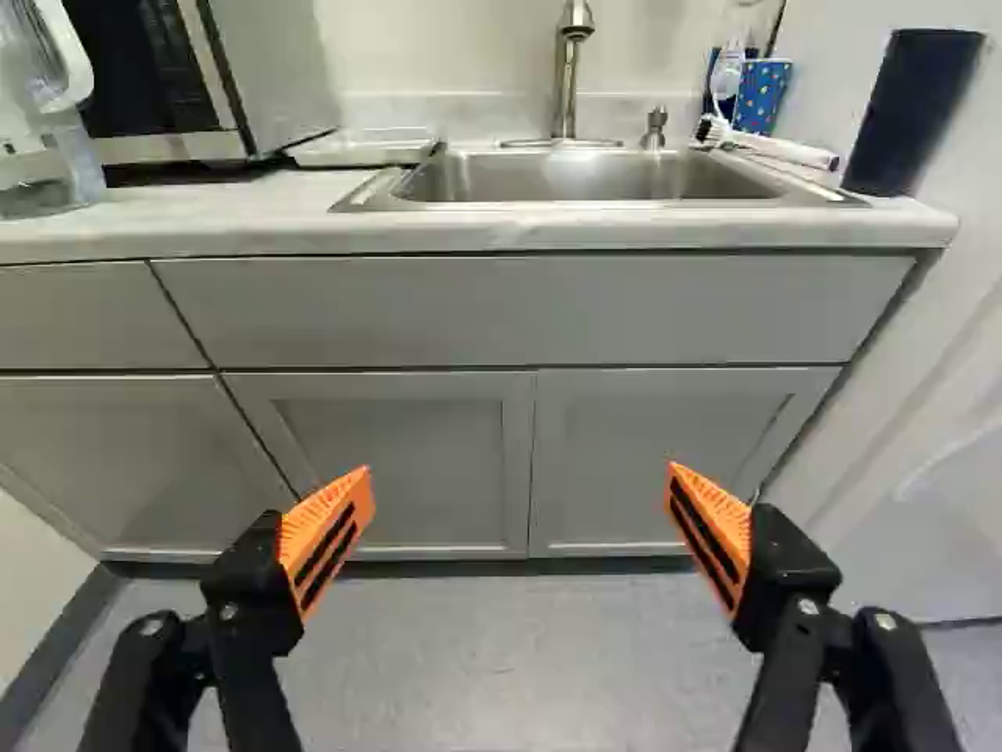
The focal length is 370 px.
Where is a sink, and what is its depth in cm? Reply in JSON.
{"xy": [578, 180], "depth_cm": 78.7}
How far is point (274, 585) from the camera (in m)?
0.112
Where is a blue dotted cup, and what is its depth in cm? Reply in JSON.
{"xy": [761, 97], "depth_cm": 68.3}
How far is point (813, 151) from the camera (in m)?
0.598
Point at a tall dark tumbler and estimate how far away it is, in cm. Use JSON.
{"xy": [916, 110], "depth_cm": 39.9}
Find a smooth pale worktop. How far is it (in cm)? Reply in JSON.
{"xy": [202, 220], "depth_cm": 40.9}
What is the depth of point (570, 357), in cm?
51.7
